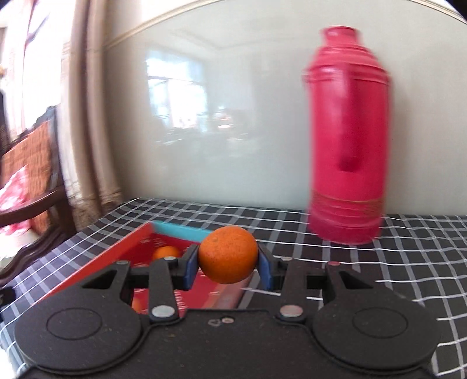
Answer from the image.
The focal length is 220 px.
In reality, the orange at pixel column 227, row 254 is 34 mm wide.
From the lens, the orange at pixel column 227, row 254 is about 113 mm away.
